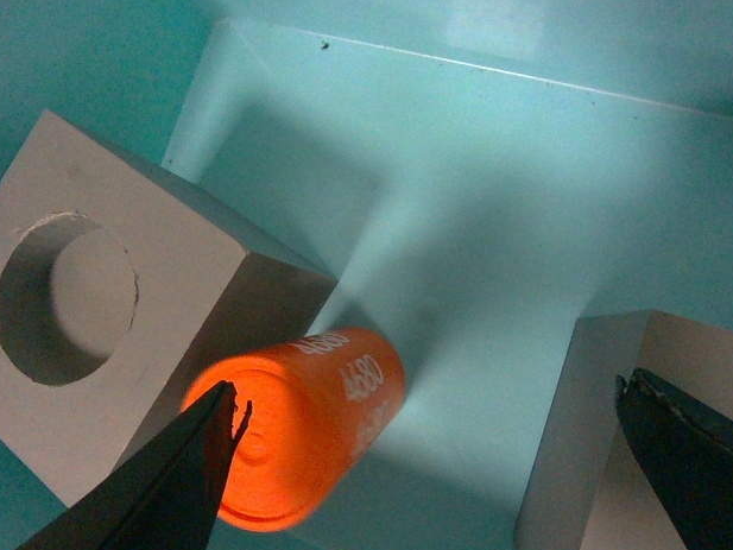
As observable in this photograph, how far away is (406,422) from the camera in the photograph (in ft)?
0.637

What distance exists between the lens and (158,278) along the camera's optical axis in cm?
13.7

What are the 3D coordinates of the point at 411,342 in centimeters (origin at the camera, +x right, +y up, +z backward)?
(1.9, -2.8, -19.8)

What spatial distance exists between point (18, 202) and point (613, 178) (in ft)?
0.706

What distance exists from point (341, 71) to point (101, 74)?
10.2cm

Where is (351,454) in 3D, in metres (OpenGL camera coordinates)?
(-0.004, -0.050, -0.132)

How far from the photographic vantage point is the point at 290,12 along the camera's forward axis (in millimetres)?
220

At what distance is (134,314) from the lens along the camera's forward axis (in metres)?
0.137

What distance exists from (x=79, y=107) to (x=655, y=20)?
21.2 centimetres

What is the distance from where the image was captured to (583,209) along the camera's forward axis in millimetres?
191

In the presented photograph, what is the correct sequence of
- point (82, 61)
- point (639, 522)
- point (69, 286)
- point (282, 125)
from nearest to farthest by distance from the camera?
point (639, 522) < point (69, 286) < point (82, 61) < point (282, 125)

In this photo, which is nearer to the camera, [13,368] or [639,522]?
[639,522]

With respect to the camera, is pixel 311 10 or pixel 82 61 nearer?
pixel 82 61

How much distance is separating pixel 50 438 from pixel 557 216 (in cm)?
19.3

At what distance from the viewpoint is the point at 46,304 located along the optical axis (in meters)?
0.159

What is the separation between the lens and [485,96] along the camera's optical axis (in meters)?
0.206

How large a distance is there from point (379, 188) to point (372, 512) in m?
0.138

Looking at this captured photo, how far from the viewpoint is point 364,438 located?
14.3 cm

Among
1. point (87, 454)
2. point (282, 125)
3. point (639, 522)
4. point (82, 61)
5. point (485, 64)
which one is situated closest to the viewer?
point (639, 522)

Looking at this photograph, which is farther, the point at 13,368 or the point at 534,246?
the point at 534,246

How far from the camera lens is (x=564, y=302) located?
187 mm

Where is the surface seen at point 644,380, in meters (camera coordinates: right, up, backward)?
(0.055, -0.021, -0.093)
